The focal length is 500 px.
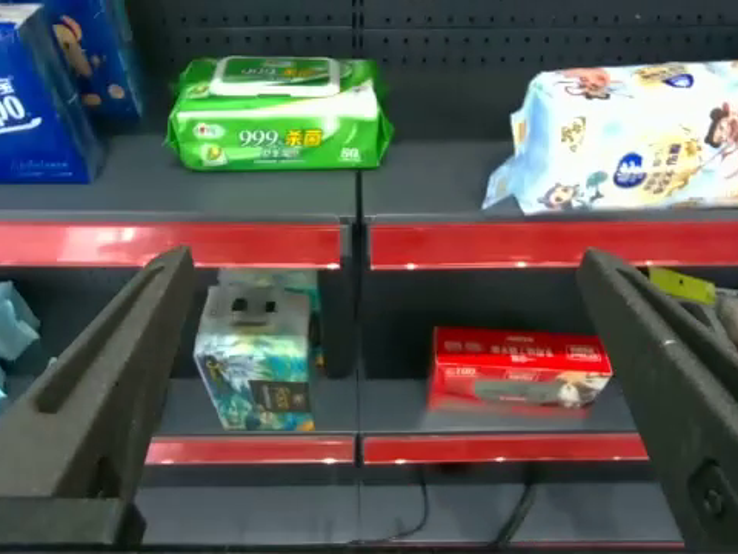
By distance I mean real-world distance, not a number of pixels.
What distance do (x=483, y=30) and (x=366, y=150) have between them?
0.903ft

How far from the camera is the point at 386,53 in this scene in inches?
25.25

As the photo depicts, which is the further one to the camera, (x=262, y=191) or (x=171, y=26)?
(x=171, y=26)

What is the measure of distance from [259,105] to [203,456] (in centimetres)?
54.6

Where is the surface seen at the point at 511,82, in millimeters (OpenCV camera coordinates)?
(174, -240, 637)

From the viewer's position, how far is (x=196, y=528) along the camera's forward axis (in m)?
1.00

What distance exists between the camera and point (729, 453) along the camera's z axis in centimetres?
7.9

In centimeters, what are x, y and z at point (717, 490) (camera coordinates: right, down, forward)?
(5.5, 3.4, 8.1)

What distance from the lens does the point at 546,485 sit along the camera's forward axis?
1077mm

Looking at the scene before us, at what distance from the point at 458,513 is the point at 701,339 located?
105.9 centimetres

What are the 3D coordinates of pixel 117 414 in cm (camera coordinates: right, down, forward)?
(-4.2, 2.3, 8.2)

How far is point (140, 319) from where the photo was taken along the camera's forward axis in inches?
3.81

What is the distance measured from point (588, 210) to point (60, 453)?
448 millimetres

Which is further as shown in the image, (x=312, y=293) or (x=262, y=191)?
(x=312, y=293)

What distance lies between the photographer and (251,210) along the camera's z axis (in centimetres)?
43.9

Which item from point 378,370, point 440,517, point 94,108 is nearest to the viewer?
point 94,108

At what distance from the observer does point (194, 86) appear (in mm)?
462

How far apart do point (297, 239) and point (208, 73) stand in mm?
192

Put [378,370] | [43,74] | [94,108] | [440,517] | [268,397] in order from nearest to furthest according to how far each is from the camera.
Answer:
1. [43,74]
2. [94,108]
3. [268,397]
4. [378,370]
5. [440,517]

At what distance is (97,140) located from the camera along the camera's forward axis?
48.6 cm

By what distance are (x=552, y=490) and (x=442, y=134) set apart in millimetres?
857

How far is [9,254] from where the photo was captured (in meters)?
0.44

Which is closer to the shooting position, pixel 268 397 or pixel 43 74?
pixel 43 74
